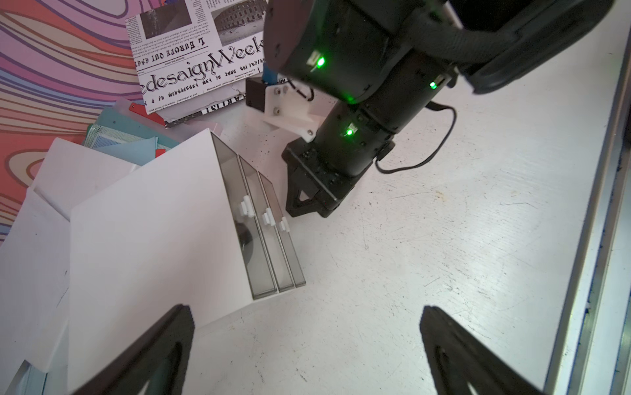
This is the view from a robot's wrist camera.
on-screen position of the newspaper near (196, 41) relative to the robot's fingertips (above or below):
Above
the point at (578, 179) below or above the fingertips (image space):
Above
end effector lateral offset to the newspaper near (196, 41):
Left: 19.7 centimeters
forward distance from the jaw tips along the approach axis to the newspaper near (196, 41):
36.5 centimeters
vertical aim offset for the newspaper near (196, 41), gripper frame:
Up: 13.3 centimeters
